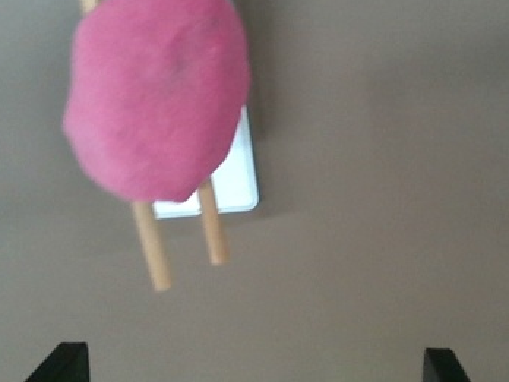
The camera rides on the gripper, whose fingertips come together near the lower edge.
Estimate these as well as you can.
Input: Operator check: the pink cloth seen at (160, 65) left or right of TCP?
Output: Left
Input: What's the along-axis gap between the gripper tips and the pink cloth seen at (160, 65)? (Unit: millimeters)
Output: 210 millimeters
